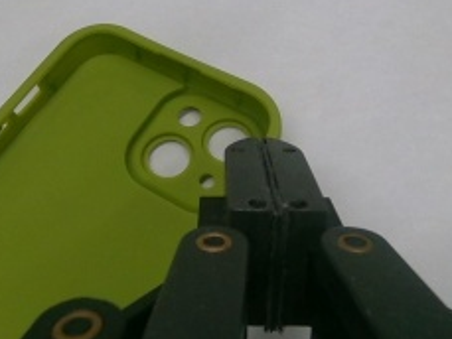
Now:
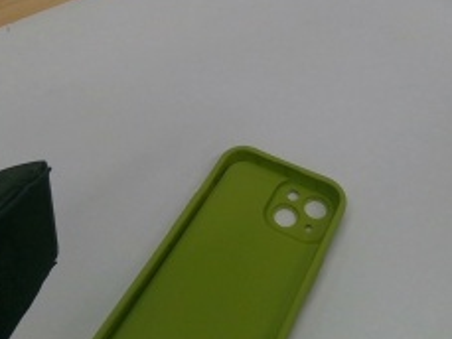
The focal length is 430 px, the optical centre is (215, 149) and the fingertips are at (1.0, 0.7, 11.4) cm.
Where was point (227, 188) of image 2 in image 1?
[72, 101]
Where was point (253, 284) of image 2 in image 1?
[90, 291]
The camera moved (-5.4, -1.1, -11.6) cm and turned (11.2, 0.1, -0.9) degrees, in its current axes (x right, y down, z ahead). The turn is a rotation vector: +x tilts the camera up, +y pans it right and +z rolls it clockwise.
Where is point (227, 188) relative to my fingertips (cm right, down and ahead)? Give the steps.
Match in image 1: (72, 101)
Lens distortion: small
Without the rotation = (72, 101) rotated by (-11.2, -0.1, 0.9) degrees = (72, 183)
Shift in x = 72 - 227 = -155 px
Pixels from centre = 72 - 215 = -143 px
Depth = (focal length * move right - pixels from centre * move ahead) / shift = (430 * (-5.4) - (-143) * (-11.6)) / (-155) = (-2322 - 1658.8) / (-155) = -3980.8 / (-155) = 25.7 cm
Right of the camera = (x - centre x) * depth / focal length = (227 - 215) * 25.7 / 430 = 0.7 cm
Down from the camera = (y - centre y) * depth / focal length = (188 - 149) * 25.7 / 430 = 2.3 cm
Offset = (right, down, depth) - fingertips = (0.7, 2.3, 25.7) - (1.0, 0.7, 11.4) = (-0.3, 1.6, 14.3) cm
Between the fingers? no
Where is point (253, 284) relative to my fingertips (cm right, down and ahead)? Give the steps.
Match in image 1: (90, 291)
Lens distortion: small
Without the rotation = (90, 291) rotated by (-11.2, -0.1, 0.9) degrees = (75, 390)
Shift in x = 75 - 253 = -178 px
Pixels from centre = 75 - 215 = -140 px
Depth = (focal length * move right - pixels from centre * move ahead) / shift = (430 * (-5.4) - (-140) * (-11.6)) / (-178) = (-2322 - 1624) / (-178) = -3946 / (-178) = 22.2 cm
Right of the camera = (x - centre x) * depth / focal length = (253 - 215) * 22.2 / 430 = 2.0 cm
Down from the camera = (y - centre y) * depth / focal length = (284 - 149) * 22.2 / 430 = 7.0 cm
Offset = (right, down, depth) - fingertips = (2.0, 7.0, 22.2) - (1.0, 0.7, 11.4) = (1.0, 6.3, 10.8) cm
Between the fingers? no
